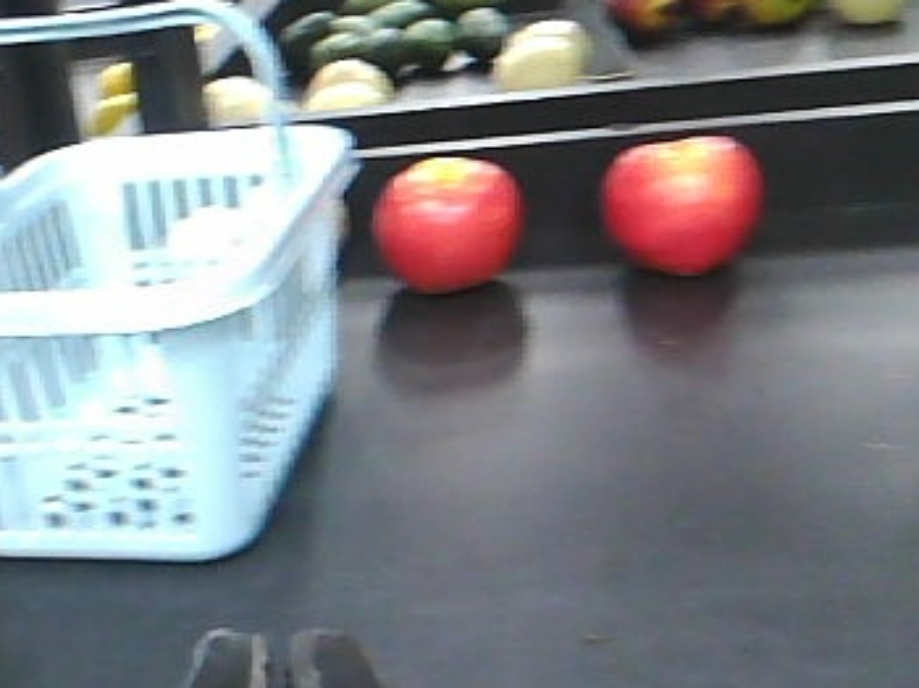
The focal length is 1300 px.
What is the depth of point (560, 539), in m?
0.62
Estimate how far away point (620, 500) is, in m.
0.64
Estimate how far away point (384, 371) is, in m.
0.82
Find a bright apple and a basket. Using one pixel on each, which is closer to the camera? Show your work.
Bright apple: pixel (681, 198), depth: about 85.1 cm
Basket: pixel (119, 366), depth: about 58.7 cm
Compare the depths: 58.7 < 85.1
Closer to the camera: basket
